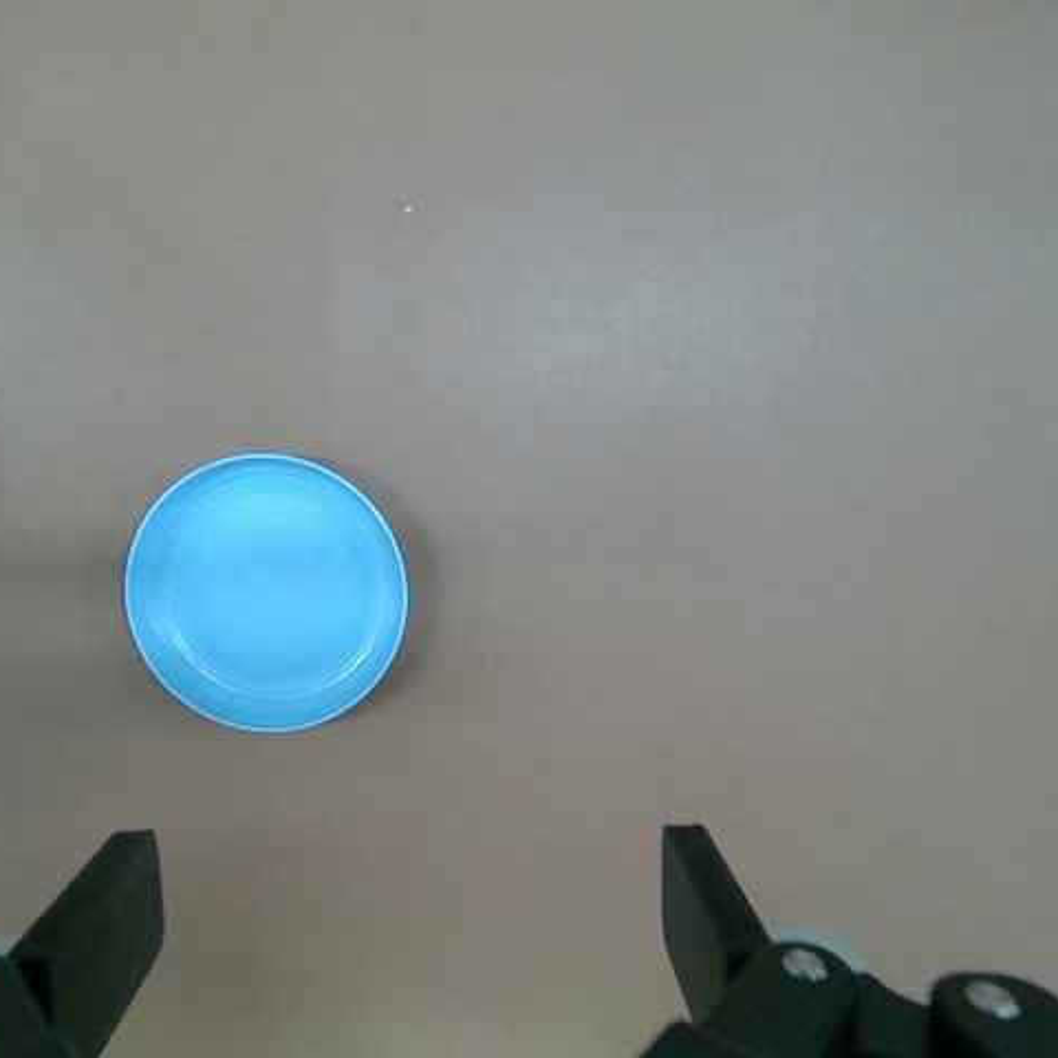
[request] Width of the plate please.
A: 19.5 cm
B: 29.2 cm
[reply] A: 19.5 cm
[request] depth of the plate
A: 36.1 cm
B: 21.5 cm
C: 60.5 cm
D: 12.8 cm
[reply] C: 60.5 cm
